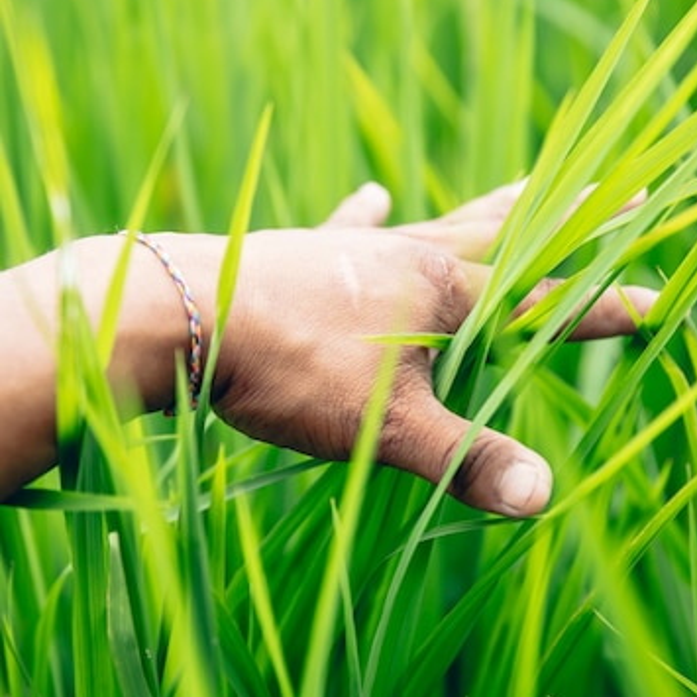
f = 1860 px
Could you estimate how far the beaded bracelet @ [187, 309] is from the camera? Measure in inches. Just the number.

24.3

